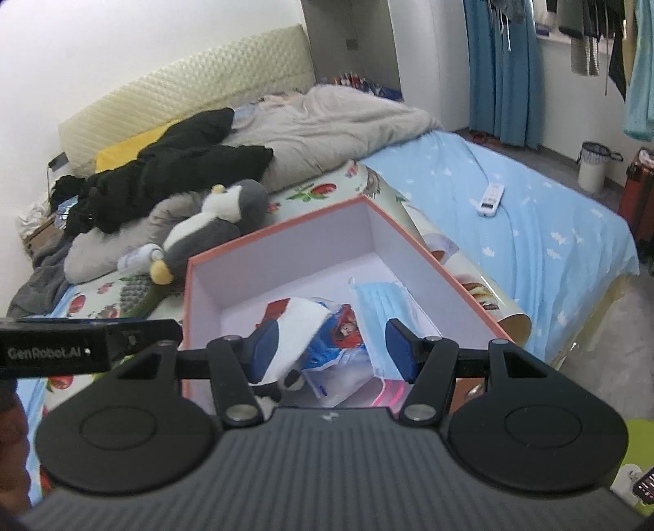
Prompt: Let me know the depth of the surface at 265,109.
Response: 116.9 cm

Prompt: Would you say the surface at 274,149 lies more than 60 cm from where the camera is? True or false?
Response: true

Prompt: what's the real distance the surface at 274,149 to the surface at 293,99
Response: 60.4 cm

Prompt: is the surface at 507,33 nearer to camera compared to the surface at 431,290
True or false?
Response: false

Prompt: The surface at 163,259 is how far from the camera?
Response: 50.6 cm

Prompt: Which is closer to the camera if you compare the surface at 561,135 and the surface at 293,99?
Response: the surface at 293,99

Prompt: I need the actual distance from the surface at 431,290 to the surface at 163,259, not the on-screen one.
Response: 46.2 cm

